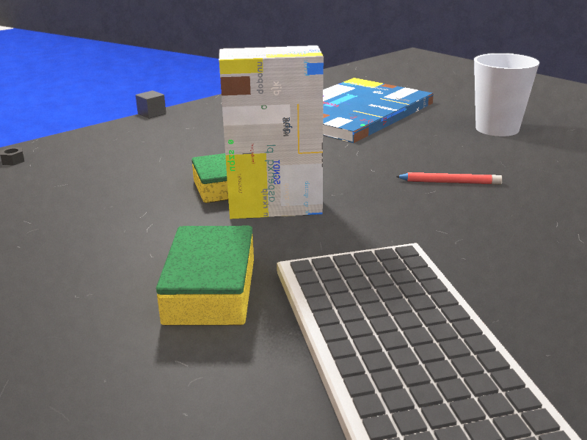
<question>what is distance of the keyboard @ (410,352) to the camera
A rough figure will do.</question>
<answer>45 centimeters</answer>
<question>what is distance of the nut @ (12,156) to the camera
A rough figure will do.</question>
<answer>80 centimeters</answer>
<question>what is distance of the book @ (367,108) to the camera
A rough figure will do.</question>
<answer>94 centimeters</answer>
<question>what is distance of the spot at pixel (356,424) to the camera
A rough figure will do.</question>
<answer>40 centimeters</answer>
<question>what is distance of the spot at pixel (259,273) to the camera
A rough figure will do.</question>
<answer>58 centimeters</answer>
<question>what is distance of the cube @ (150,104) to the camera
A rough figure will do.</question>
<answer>95 centimeters</answer>
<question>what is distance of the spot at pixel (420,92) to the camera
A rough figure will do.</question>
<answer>100 centimeters</answer>
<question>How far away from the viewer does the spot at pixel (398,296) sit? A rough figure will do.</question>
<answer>51 centimeters</answer>
